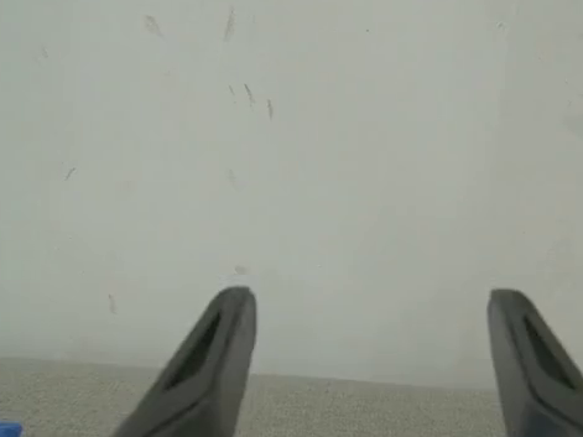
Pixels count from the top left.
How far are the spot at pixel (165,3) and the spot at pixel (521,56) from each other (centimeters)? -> 29.2
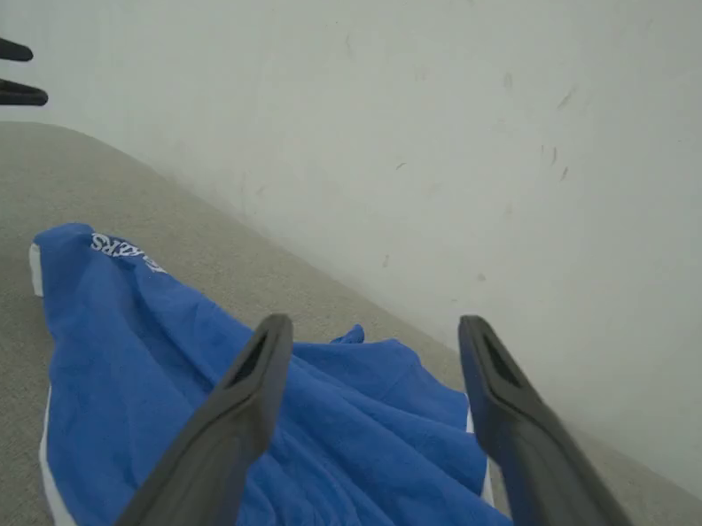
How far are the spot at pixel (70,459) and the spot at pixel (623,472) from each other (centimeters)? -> 42.9
